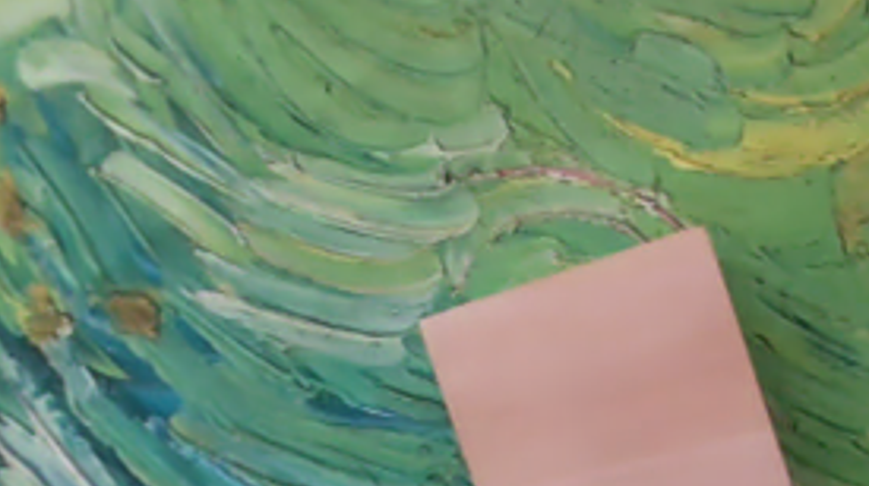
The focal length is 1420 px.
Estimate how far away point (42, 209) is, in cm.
33.5
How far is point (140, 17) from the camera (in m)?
0.333
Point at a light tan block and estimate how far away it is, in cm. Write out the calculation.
Pixel: (595, 367)
Endpoints: (467, 456), (749, 362)
Span in pixels = √((749 - 467)² + (456 - 362)²) = 297 px
Real span ≈ 5.9 cm
Distance = focal length × real span / span in pixels = 1420 × 5.9 / 297 = 28.2 cm
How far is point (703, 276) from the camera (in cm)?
28.2
